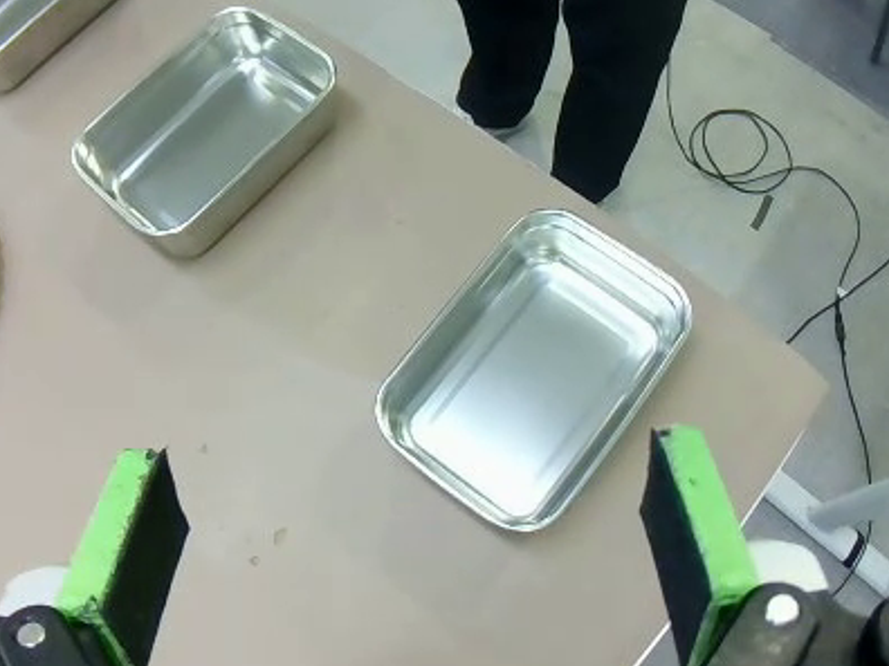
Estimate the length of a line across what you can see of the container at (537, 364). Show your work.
True size ~ 13.5 cm
Opposite edges: (452, 302), (623, 433)
Size in pixels = sqrt((623 - 452)**2 + (433 - 302)**2) = 215 px
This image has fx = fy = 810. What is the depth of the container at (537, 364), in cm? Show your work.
Depth = focal length * true size / size in pixels = 810 * 13.5 / 215 = 50.9 cm
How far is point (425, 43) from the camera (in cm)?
176.7
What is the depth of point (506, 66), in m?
1.392
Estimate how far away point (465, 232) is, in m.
0.563
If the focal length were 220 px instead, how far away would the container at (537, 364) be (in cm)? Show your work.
Depth = focal length * true size / size in pixels = 220 * 13.5 / 215 = 13.8 cm
